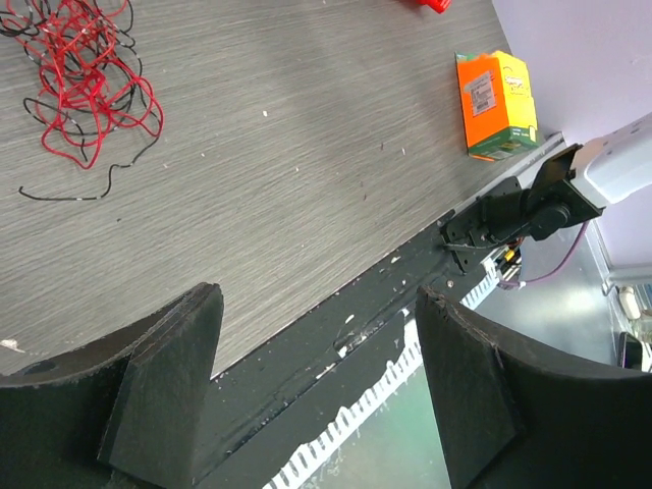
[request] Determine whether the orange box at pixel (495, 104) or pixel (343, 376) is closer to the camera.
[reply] Depth-wise, of the orange box at pixel (495, 104) and pixel (343, 376), the nearer is pixel (343, 376).
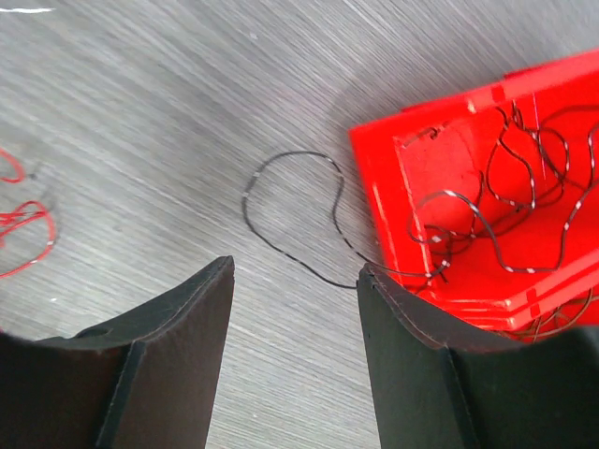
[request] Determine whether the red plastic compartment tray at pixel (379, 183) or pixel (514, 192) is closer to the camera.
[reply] Depth-wise, of the red plastic compartment tray at pixel (379, 183) and pixel (514, 192), the nearer is the red plastic compartment tray at pixel (379, 183).
